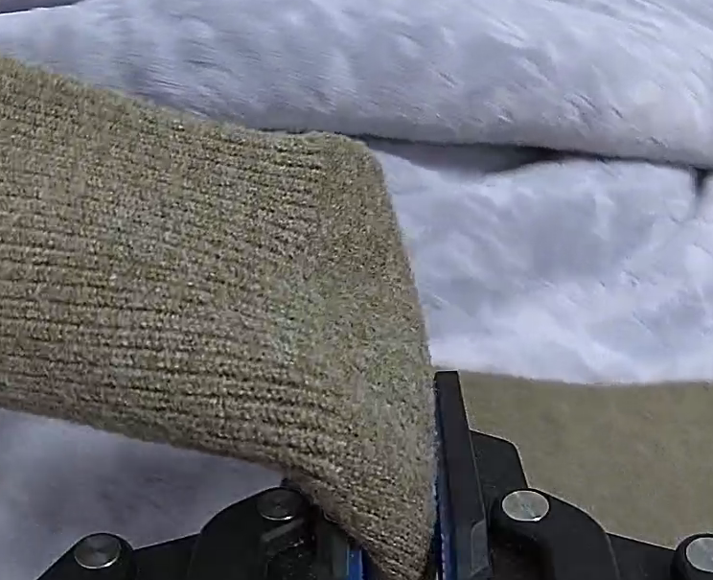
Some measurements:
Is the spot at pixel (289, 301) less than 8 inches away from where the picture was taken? Yes.
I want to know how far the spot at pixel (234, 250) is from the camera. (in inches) It's roughly 3.1 inches from the lens.
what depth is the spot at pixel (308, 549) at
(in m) Maybe 0.077 metres.
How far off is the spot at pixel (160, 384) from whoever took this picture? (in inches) 2.8 inches or so.
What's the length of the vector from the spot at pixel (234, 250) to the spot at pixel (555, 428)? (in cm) Estimated: 18.7 centimetres.
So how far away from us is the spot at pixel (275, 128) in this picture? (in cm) That's 26.6 centimetres.
